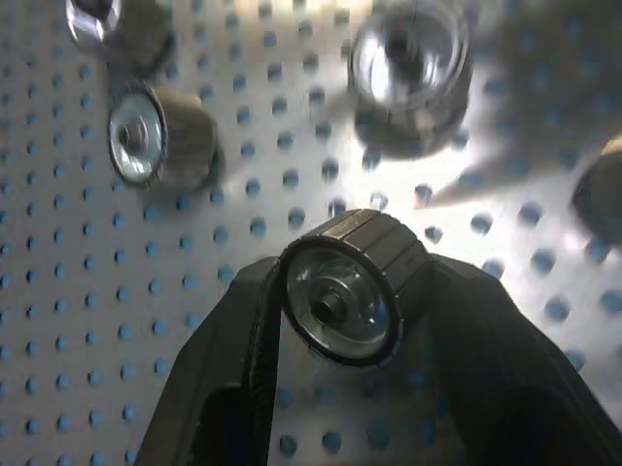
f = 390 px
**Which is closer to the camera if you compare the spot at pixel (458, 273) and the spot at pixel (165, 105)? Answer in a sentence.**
I'd say the spot at pixel (458, 273).

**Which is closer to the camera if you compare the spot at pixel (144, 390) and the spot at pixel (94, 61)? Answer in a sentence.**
I'd say the spot at pixel (144, 390).

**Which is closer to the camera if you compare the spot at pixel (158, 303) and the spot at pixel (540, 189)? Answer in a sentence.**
I'd say the spot at pixel (540, 189).

